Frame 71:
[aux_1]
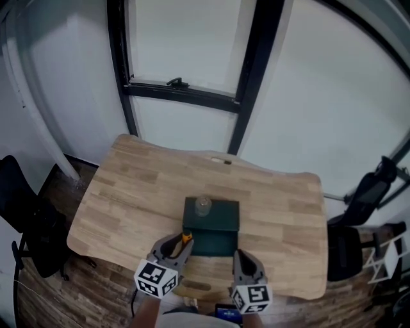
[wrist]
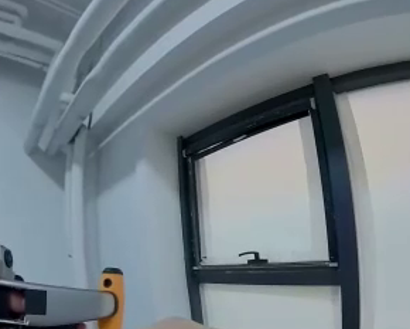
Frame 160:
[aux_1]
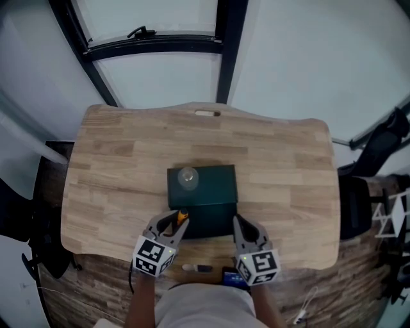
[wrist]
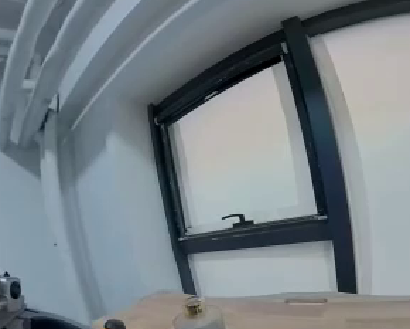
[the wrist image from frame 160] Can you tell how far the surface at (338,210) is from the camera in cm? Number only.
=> 63.6
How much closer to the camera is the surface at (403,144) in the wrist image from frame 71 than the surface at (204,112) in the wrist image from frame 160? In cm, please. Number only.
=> 49.2
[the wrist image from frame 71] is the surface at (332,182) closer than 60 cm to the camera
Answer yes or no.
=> No.
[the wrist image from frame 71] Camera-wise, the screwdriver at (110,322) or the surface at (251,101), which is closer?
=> screwdriver at (110,322)
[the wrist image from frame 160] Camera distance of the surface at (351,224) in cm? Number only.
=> 60.4
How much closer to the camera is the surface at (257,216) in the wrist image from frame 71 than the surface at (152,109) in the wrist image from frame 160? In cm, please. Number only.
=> 32.1
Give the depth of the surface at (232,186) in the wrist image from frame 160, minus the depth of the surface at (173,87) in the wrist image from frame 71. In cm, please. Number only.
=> -17.1
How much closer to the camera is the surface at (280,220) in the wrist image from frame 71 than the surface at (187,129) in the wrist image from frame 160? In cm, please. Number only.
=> 30.3
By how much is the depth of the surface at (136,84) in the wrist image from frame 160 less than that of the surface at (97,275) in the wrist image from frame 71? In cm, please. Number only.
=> 21.7
